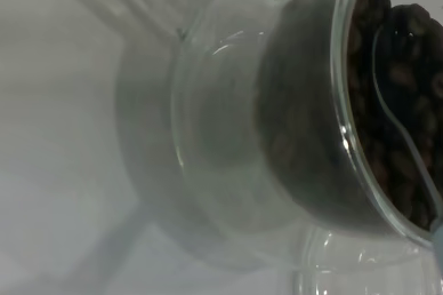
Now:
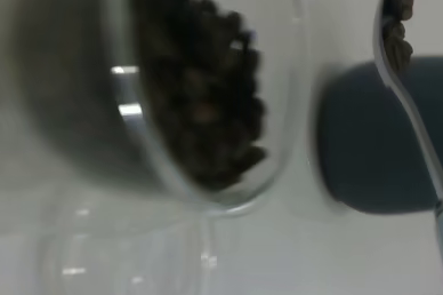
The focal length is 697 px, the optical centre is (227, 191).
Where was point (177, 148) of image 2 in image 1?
[399, 199]
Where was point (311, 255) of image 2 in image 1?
out of view
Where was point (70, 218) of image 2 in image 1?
[313, 252]
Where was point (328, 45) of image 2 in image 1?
out of view
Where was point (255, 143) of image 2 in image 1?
out of view
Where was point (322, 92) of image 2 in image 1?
out of view
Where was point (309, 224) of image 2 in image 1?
out of view
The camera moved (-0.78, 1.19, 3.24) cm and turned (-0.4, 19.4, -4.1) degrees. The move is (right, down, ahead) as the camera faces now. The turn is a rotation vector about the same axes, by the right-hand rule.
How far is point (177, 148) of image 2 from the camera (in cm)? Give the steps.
In image 1: (399, 199)
Lens distortion: small
With the camera's turn undone = (399, 199) rotated by (0.4, -19.4, 4.1) degrees = (159, 198)
Shift in y = 198 − 148 = 50 px
Pixels from centre = 198 − 191 = 7 px
Depth = (focal length × move down − pixels from centre × move ahead) / shift = (697 × 1.19 − 7 × 3.24) / 50 = (829.43 − 22.68) / 50 = 806.75 / 50 = 16.1 cm
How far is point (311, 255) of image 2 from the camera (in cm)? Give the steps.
In image 1: out of view, so can't triangulate
Depth ≈ 39.2 cm
